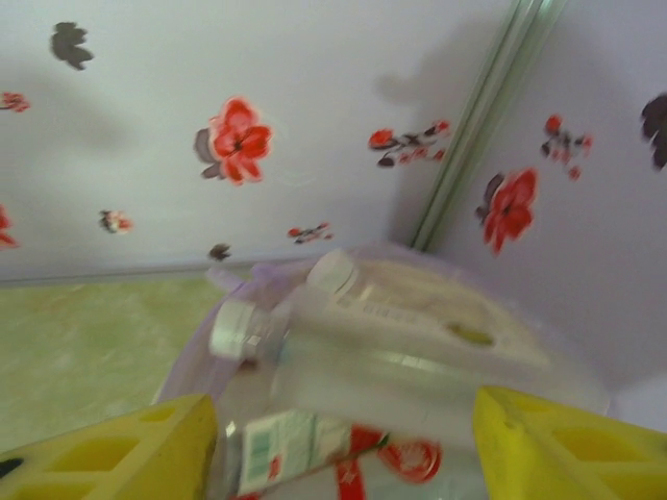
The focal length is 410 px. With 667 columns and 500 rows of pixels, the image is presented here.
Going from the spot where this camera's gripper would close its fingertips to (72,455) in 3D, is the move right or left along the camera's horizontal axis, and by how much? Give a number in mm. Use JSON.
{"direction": "left", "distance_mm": 46}

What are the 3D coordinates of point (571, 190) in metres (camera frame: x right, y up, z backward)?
(0.220, 0.057, -0.376)

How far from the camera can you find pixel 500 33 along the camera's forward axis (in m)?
0.414

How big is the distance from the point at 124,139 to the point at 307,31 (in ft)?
0.750

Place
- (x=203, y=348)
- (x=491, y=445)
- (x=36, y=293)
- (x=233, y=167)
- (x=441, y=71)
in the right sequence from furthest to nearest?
(x=36, y=293), (x=233, y=167), (x=441, y=71), (x=203, y=348), (x=491, y=445)

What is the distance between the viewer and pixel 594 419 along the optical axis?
72mm

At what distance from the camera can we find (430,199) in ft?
1.925

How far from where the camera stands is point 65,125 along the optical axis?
1.364 feet

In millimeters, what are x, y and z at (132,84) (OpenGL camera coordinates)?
(-201, 164, -397)

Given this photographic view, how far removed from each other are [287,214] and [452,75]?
0.274 meters

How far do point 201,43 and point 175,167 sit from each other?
0.503 feet

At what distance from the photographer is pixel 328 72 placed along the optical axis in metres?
0.422

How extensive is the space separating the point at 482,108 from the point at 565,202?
148mm

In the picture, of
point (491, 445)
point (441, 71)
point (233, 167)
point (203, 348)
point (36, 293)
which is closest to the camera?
point (491, 445)

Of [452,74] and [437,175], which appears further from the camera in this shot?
[437,175]

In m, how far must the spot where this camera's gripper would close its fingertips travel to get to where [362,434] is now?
0.154

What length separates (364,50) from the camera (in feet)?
1.347

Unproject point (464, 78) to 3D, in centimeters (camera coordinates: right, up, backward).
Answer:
(14.4, 19.4, -45.4)

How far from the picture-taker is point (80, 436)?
0.233ft

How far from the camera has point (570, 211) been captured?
1.243 feet

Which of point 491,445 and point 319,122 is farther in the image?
point 319,122

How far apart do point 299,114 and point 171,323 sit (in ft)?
1.080

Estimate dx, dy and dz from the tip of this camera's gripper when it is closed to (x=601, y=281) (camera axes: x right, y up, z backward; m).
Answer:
(0.230, 0.009, -0.257)

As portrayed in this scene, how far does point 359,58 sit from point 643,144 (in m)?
0.265

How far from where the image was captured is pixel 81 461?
0.070 meters

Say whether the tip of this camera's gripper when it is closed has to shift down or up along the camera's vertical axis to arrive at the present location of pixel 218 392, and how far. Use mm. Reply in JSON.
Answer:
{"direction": "down", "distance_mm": 38}

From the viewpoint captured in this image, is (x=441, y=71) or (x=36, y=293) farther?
(x=36, y=293)
